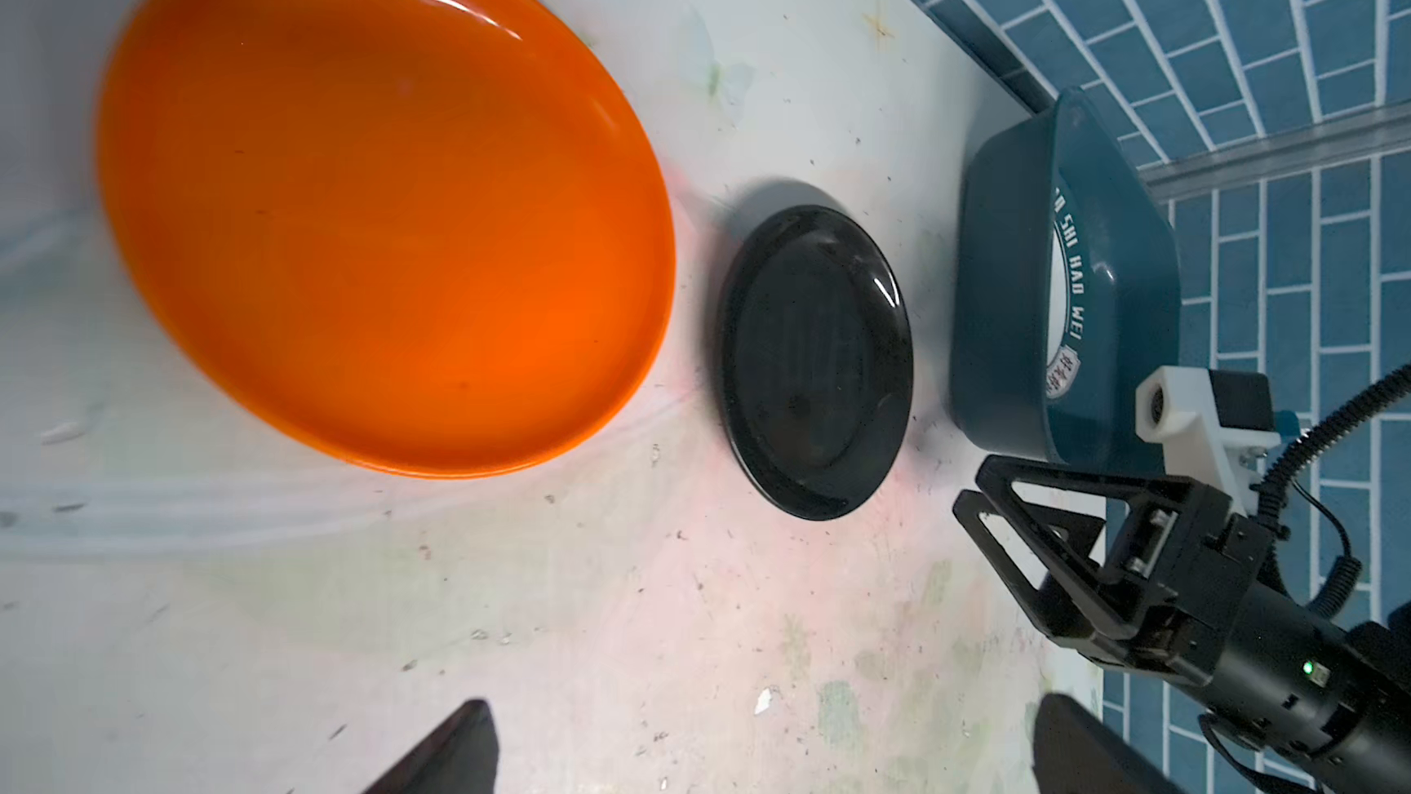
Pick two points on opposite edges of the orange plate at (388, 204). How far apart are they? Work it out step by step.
Physical size ~ 14.5 cm
Edge pixels: (232, 396), (540, 6)
Size in the image = sqrt((540 - 232)**2 + (396 - 6)**2) = 497 px
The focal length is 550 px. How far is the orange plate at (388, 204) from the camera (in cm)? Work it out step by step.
Distance from the camera = focal length * physical size / size in the image = 550 * 14.5 / 497 = 16.0 cm
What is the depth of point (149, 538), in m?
0.139
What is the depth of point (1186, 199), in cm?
63.9
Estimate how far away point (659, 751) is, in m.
0.239
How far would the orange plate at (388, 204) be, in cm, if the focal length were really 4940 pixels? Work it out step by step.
Distance from the camera = focal length * physical size / size in the image = 4940 * 14.5 / 497 = 144.1 cm
